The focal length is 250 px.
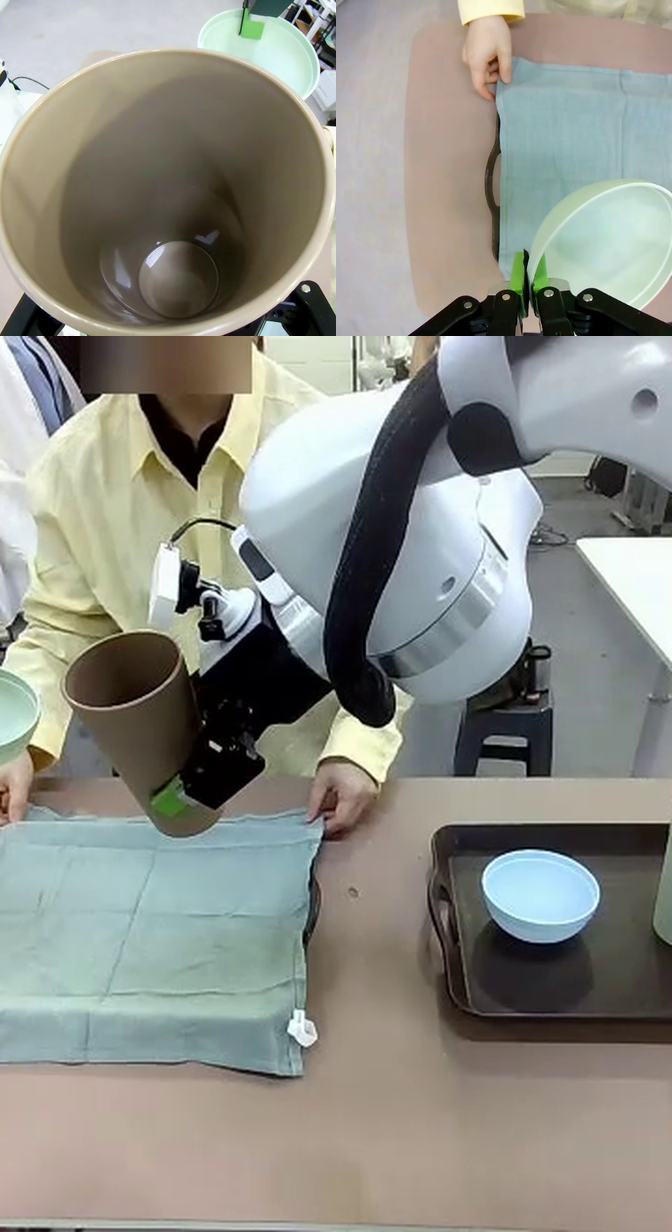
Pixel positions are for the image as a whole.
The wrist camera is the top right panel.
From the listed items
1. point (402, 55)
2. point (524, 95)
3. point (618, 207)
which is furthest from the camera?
point (402, 55)

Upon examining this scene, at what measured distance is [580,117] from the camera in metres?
0.382

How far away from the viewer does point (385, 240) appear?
1080 millimetres

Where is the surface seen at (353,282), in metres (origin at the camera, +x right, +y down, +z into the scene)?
(-0.822, 0.608, 1.109)

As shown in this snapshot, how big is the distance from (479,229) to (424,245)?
0.105 meters

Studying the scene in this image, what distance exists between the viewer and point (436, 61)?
15.57 inches

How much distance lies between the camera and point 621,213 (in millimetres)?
174

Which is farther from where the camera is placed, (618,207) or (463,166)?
(463,166)

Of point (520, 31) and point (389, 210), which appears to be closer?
point (520, 31)

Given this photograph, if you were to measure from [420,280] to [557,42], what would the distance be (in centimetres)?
49.1

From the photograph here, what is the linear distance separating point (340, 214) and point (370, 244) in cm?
22.6

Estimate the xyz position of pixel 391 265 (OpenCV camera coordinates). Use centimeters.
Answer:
(-55.4, 46.8, 108.8)

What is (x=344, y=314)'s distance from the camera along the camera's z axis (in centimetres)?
112.9

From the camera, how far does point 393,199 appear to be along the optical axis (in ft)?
3.508

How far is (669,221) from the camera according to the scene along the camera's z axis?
0.169 m

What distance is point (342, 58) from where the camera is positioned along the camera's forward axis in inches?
41.92

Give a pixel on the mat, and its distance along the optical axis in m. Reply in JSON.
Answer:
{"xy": [606, 155], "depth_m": 0.382}

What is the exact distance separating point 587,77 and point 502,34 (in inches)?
6.13
